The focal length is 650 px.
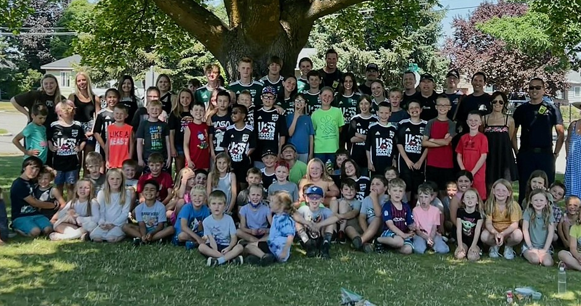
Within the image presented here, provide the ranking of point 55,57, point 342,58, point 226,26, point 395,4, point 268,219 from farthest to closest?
point 55,57 → point 342,58 → point 395,4 → point 226,26 → point 268,219

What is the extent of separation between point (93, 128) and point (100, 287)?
12.0 ft

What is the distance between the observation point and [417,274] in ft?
21.2

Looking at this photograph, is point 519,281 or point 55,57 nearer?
point 519,281

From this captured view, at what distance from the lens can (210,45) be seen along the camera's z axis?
1022 centimetres

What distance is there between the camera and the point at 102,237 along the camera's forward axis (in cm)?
770

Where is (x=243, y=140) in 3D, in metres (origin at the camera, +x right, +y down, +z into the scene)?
(-0.60, -0.15, 8.34)

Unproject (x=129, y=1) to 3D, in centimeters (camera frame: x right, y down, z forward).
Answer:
(-341, -321, 1382)

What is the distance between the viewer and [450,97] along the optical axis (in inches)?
354

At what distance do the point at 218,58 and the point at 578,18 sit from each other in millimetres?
6555

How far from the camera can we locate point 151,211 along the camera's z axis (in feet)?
25.7

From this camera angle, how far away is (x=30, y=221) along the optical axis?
26.5ft

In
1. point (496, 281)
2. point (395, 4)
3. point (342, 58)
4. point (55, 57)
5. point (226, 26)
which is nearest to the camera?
point (496, 281)

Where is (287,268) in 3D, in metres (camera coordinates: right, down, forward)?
(-0.03, 1.18, 6.66)

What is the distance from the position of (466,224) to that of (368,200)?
3.88ft

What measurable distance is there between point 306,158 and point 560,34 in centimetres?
659

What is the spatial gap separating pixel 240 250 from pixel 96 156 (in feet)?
8.89

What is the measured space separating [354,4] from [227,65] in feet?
7.22

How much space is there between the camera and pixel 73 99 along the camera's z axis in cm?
920

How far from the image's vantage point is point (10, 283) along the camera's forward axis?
6001mm

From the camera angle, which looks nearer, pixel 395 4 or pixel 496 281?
pixel 496 281

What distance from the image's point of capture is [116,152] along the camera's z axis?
881 cm

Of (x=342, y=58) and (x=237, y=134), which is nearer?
(x=237, y=134)
